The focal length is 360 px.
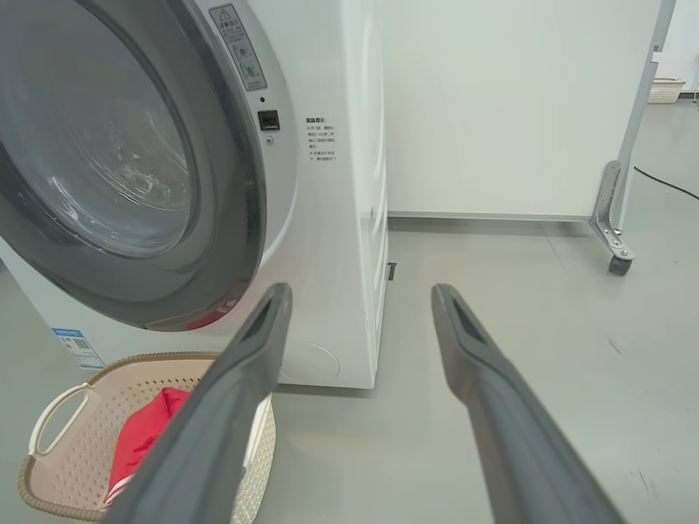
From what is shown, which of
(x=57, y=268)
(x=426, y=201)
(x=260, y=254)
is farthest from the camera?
(x=426, y=201)

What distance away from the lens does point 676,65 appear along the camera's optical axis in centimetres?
240.4

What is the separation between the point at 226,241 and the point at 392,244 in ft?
2.349

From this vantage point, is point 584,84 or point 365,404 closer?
point 365,404

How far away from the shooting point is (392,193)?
101.2 centimetres

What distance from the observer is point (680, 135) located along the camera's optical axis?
1689mm

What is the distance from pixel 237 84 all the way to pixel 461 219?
95.8 centimetres

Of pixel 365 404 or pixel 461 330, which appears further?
pixel 365 404

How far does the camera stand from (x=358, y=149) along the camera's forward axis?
0.377 m

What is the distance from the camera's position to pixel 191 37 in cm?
26.3

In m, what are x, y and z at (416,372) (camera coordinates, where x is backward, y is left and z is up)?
(-0.646, -0.120, -0.198)

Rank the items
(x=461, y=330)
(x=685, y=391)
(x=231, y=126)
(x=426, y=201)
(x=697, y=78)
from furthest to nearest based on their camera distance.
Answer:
(x=697, y=78) → (x=426, y=201) → (x=685, y=391) → (x=231, y=126) → (x=461, y=330)

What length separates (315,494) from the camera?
0.479m

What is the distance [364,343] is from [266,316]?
1.467 feet

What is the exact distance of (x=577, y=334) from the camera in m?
0.698

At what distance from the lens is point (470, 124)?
867 mm

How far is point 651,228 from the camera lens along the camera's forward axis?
101.9cm

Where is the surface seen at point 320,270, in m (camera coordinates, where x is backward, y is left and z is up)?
(-0.456, 0.037, -0.011)

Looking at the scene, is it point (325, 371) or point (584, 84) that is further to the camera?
point (584, 84)

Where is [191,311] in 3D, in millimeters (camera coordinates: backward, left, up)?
(-424, 188, -59)

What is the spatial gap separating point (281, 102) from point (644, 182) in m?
1.470

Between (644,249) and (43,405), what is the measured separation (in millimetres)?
1398

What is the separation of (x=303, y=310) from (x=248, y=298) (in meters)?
0.078
